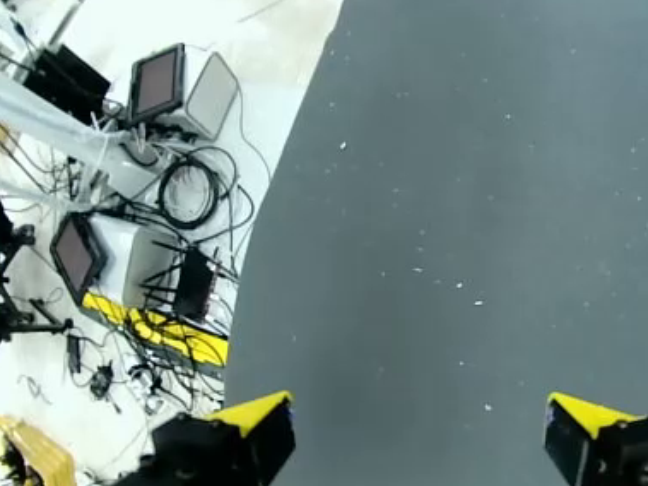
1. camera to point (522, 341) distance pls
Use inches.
Looks like 10.7 in.
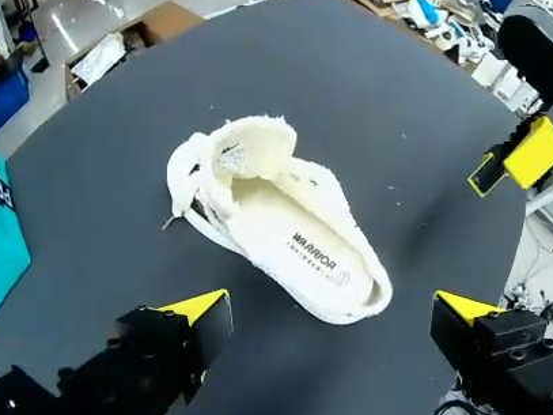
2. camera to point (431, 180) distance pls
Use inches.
Looks like 13.7 in.
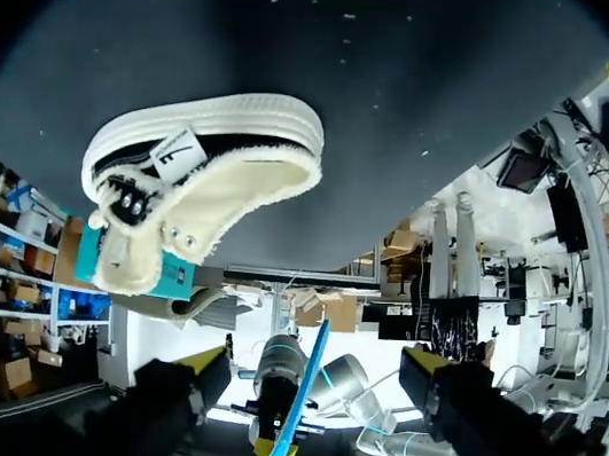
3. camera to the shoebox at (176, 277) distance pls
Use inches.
Looks like 23.5 in.
